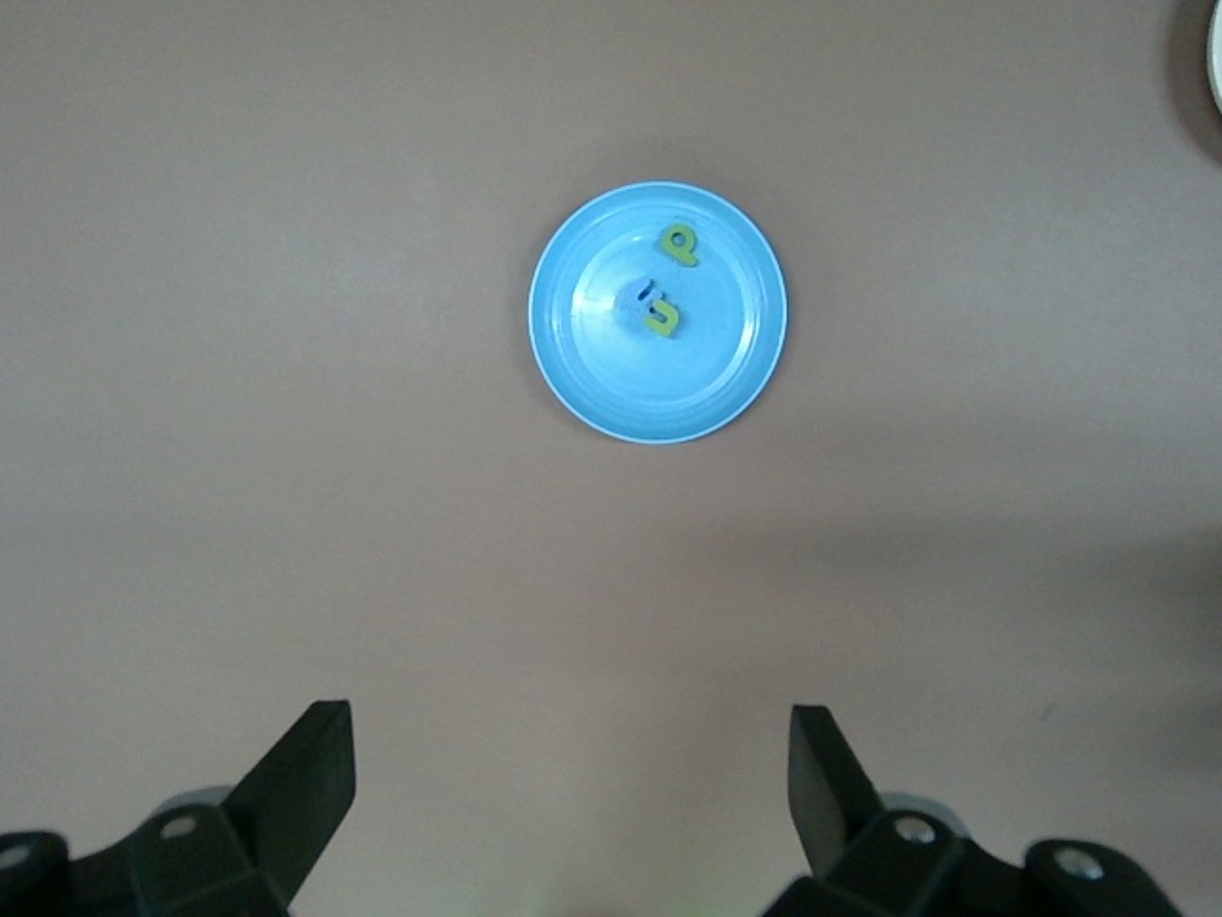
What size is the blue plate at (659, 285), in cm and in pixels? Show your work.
True span: about 20.0 cm
Edge pixels: (657, 182), (657, 442)
Span in the image = 442 - 182 = 260 px
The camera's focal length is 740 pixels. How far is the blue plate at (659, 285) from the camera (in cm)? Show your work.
Distance = focal length * true span / span in the image = 740 * 20.0 / 260 = 56.9 cm
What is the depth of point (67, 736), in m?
0.681
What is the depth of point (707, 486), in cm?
62.2
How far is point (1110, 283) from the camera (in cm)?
58.4
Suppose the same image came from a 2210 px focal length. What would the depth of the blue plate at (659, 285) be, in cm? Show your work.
Distance = focal length * true span / span in the image = 2210 * 20.0 / 260 = 170.0 cm
